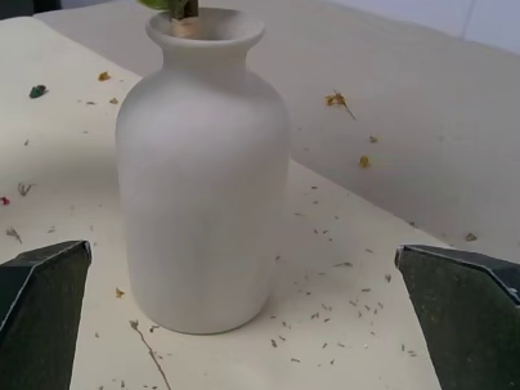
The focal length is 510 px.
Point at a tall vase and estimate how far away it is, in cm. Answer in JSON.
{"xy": [201, 124], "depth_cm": 19.0}
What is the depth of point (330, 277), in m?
0.282
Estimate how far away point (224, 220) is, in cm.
20.7
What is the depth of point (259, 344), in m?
0.243
